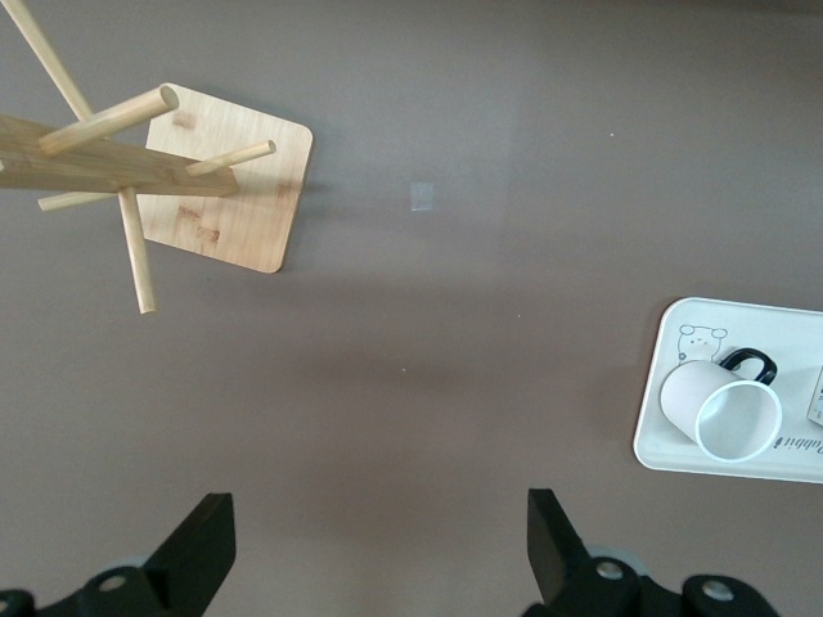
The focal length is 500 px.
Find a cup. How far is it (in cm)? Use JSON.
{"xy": [729, 414], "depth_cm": 59.6}
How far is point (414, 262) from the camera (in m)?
0.556
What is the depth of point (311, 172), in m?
0.531
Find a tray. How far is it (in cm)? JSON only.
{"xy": [701, 328], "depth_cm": 58.7}
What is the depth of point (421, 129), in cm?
52.7
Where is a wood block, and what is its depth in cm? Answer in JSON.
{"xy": [241, 228], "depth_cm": 53.4}
